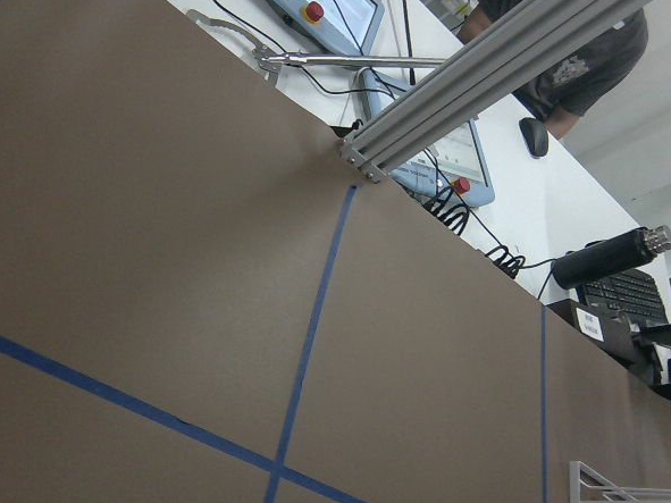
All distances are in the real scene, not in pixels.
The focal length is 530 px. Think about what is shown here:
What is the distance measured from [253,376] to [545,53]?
406mm

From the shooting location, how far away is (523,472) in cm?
66.9

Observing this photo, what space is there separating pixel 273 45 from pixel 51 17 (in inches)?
15.63

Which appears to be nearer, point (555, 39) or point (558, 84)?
point (555, 39)

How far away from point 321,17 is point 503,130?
0.57 metres

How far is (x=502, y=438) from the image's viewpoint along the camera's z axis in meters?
0.67

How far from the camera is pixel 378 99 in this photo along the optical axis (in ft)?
2.94

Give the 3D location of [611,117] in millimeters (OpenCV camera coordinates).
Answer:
(1253, -609, 2417)

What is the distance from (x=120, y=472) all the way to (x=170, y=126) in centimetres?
31.5

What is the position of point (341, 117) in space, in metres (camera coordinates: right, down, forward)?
(0.009, -0.219, 0.864)

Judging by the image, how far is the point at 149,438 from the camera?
1.312 feet

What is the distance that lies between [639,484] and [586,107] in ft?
3.71

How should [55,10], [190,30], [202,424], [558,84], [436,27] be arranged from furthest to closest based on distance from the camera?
[558,84] → [436,27] → [190,30] → [55,10] → [202,424]

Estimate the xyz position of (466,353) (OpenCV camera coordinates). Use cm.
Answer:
(16.8, 13.1, 68.1)

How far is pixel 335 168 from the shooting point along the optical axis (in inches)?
25.52

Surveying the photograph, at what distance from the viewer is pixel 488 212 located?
1054mm

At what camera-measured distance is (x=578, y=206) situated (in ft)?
4.45

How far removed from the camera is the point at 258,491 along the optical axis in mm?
439

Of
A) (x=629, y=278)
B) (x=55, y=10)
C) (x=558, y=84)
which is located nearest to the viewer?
(x=55, y=10)

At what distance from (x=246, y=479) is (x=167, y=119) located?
342mm

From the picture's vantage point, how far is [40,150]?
42.6 cm

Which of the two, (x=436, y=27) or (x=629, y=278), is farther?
(x=629, y=278)

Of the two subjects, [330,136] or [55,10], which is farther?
[330,136]
